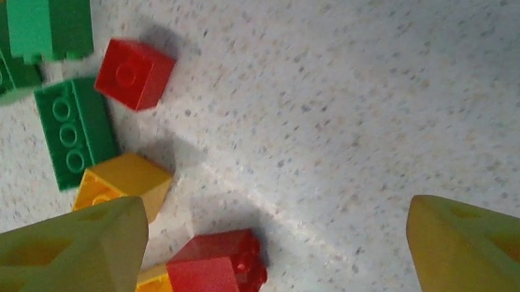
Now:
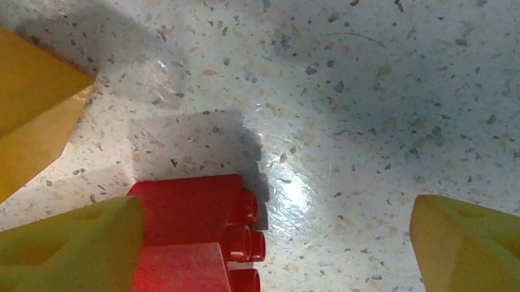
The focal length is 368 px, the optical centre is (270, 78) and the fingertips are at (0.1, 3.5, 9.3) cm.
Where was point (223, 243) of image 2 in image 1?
[232, 259]
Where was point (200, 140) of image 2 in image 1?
[227, 208]
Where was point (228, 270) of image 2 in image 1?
[236, 276]
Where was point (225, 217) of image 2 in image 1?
[235, 246]
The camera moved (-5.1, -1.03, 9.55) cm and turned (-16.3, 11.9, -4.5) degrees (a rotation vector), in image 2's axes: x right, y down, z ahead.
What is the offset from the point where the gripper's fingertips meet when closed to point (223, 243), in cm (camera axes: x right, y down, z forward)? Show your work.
Same point in image 1: (232, 259)
Lens distortion: small
With the camera's turn undone = (232, 259) rotated by (16.3, -11.9, 4.5) degrees = (149, 141)
Parallax in y = 141 − 243 = -102 px
Pixels from centre = 141 − 78 = 63 px
Depth = (focal length × move down − pixels from centre × move ahead) / parallax = (368 × (-1.03) − 63 × 9.55) / (-102) = (-379.04 − 601.65) / (-102) = -980.69 / (-102) = 9.6 cm
Right of the camera = (x − centre x) × depth / focal length = (223 − 270) × 9.6 / 368 = -1.2 cm
Down from the camera = (y − centre y) × depth / focal length = (243 − 78) × 9.6 / 368 = 4.3 cm
Offset = (right, down, depth) − fingertips = (-1.2, 4.3, 9.6) − (0.1, 3.5, 9.3) = (-1.3, 0.8, 0.3) cm
Between the fingers? yes
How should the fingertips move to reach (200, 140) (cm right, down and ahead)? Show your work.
Same point in image 1: (227, 208)
Lens distortion: small
With the camera's turn undone = (227, 208) rotated by (16.3, -11.9, 4.5) degrees = (145, 95)
Parallax in x = 145 − 200 = -55 px
Pixels from centre = 145 − 270 = -125 px
Depth = (focal length × move right − pixels from centre × move ahead) / parallax = (368 × (-5.1) − (-125) × 9.55) / (-55) = (-1876.8 − (-1193.75)) / (-55) = -683.05 / (-55) = 12.4 cm
Right of the camera = (x − centre x) × depth / focal length = (200 − 270) × 12.4 / 368 = -2.4 cm
Down from the camera = (y − centre y) × depth / focal length = (140 − 78) × 12.4 / 368 = 2.1 cm
Offset = (right, down, depth) − fingertips = (-2.4, 2.1, 12.4) − (0.1, 3.5, 9.3) = (-2.5, -1.4, 3.1) cm
Between the fingers? no
